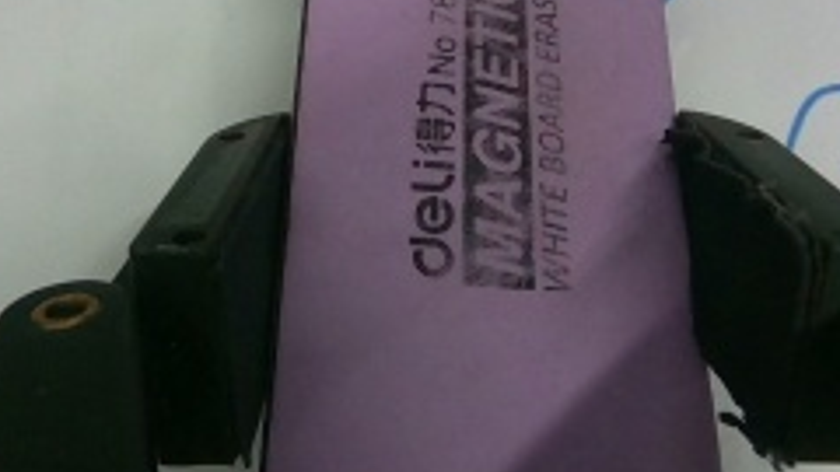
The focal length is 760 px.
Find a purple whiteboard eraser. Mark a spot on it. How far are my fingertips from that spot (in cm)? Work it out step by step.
Where the fingertips would meet: at (477, 160), depth ≈ 11.2 cm
Purple whiteboard eraser: at (495, 438), depth ≈ 7.7 cm
Forward = object depth - fingertip depth = 7.7 - 11.2 = -3.5 cm
Right of the fingertips ≈ -0.1 cm
Down from the fingertips ≈ 2.8 cm
Distance = √(forward² + right² + down²) = √((-3.5)² + (-0.1)² + 2.8²) = 4.5 cm
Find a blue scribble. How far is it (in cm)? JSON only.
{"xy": [834, 85], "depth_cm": 13.5}
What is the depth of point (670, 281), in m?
0.09
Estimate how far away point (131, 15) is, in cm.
14.2
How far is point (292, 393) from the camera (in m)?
0.08
